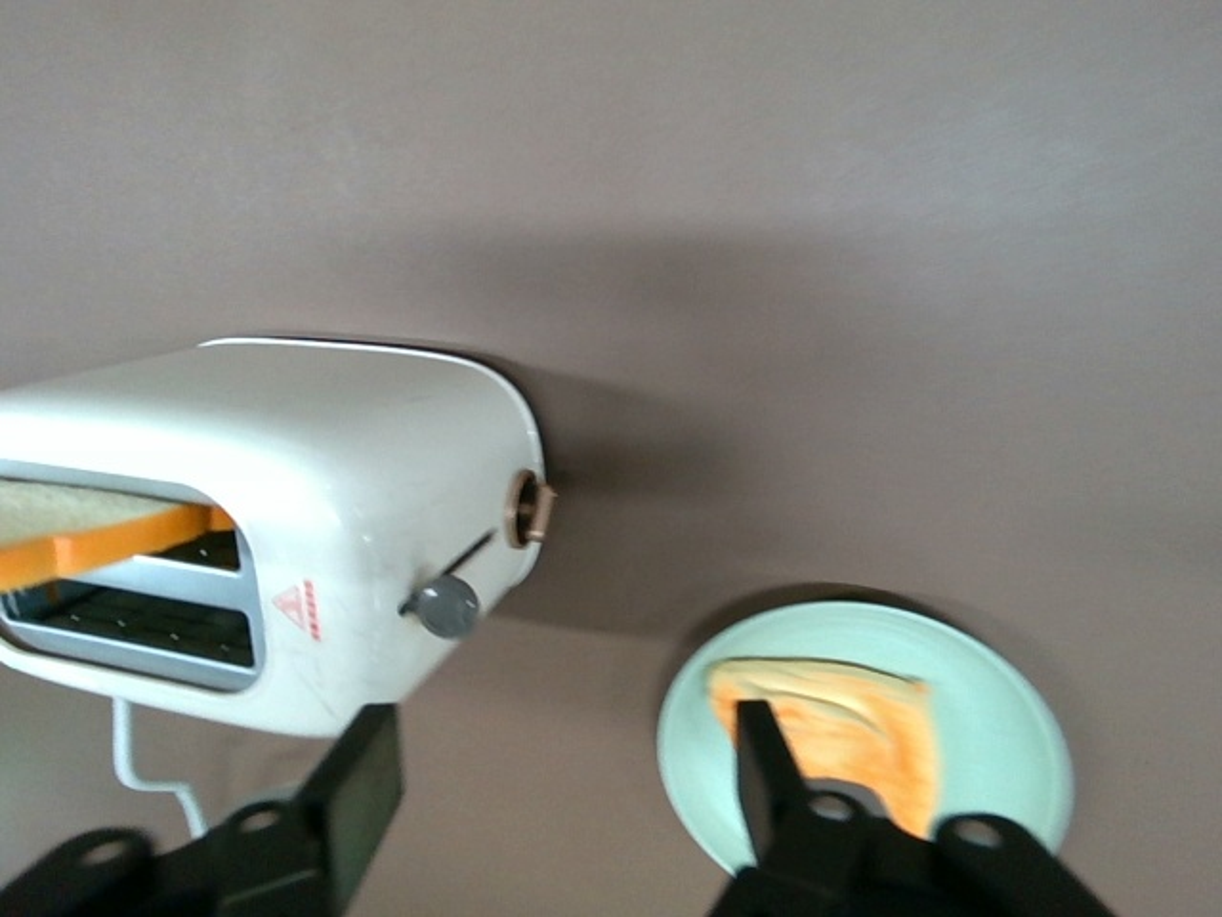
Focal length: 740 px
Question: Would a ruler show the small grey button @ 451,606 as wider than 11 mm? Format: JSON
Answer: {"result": true}

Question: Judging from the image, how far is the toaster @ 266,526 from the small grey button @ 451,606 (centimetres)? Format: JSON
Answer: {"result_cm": 6.9}

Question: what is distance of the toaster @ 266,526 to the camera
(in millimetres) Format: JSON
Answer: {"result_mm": 253}

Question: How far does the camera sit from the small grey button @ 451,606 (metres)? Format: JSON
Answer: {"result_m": 0.264}

